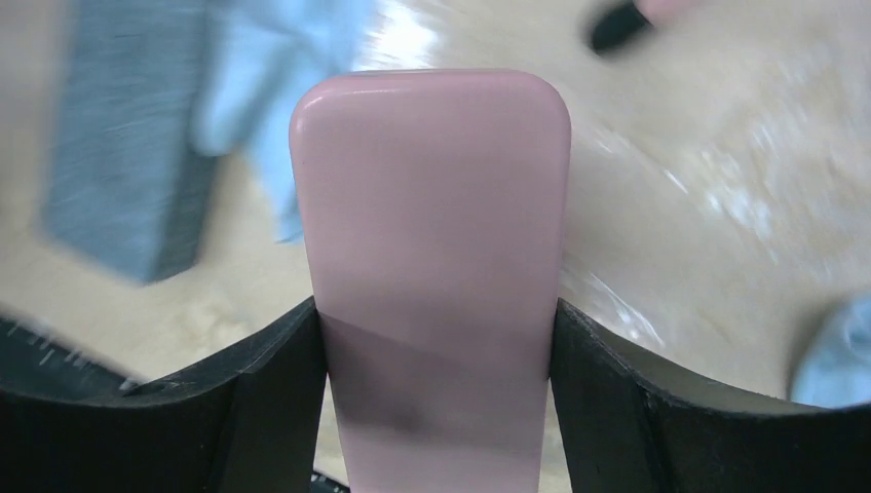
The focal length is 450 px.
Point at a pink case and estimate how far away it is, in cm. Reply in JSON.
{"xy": [430, 149], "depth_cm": 10.5}
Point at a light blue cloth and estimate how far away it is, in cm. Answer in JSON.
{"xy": [833, 375], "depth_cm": 18.9}
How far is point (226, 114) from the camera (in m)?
0.197
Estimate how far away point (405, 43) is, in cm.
19.7
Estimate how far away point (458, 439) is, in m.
0.142
